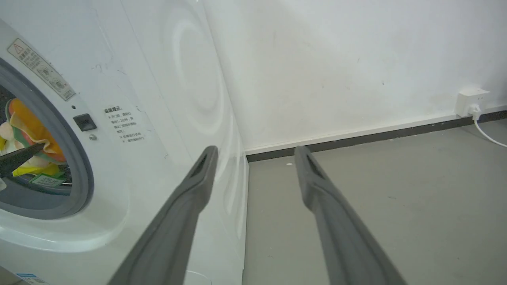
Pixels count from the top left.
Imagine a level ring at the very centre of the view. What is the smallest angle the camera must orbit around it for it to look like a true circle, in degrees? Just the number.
58
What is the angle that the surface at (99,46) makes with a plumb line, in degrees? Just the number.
4
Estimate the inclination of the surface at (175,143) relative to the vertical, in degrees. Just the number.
1
